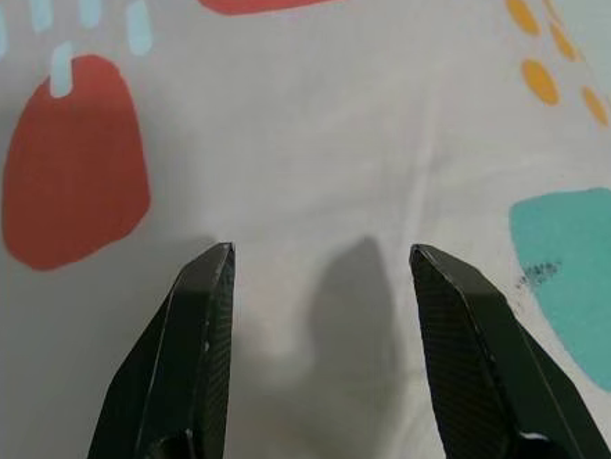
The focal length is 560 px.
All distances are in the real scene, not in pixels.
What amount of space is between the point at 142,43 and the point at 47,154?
0.044m

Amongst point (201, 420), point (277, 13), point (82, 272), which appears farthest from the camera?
point (277, 13)

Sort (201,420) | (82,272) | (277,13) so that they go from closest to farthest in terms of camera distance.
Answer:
(201,420)
(82,272)
(277,13)

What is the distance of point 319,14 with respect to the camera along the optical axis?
166mm

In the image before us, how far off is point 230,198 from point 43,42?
0.082 metres

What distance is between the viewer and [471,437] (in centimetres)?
8.6

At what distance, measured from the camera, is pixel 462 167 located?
156 millimetres

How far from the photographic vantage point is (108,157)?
152 millimetres

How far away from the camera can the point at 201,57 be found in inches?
6.36

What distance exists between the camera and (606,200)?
0.166m

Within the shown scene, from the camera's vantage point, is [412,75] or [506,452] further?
[412,75]

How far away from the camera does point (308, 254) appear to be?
0.145 meters

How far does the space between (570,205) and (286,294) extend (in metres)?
0.085

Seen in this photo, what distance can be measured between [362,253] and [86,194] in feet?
0.249

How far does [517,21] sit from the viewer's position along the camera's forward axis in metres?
0.184

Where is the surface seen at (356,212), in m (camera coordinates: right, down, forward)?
(0.013, -0.005, 0.149)

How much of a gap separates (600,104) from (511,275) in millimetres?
81

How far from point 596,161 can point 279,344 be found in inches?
4.36

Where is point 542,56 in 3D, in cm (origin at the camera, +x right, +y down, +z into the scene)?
(7.7, -5.7, 18.2)

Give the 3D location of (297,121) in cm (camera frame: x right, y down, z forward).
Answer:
(-0.2, -3.0, 15.5)

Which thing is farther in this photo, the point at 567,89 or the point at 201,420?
the point at 567,89

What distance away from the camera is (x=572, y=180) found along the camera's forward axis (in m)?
0.164

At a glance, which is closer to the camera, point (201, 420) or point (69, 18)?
point (201, 420)
